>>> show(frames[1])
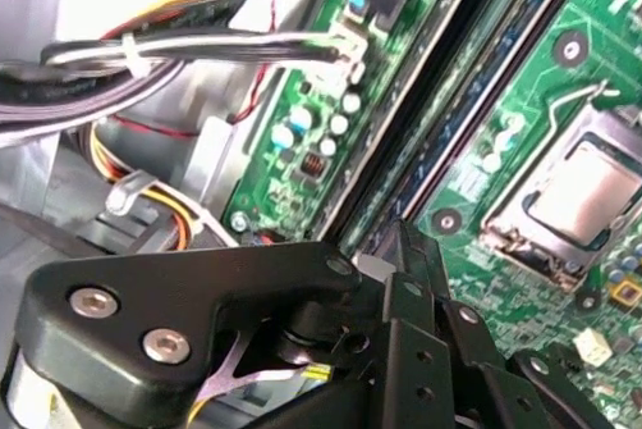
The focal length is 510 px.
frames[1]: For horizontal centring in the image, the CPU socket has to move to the left.
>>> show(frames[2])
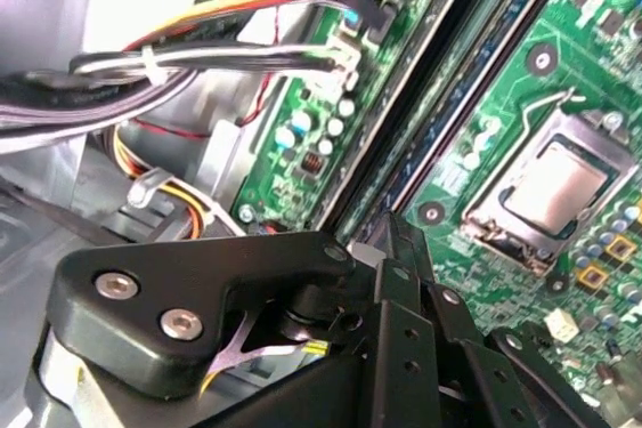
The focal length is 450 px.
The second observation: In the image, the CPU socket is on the right.
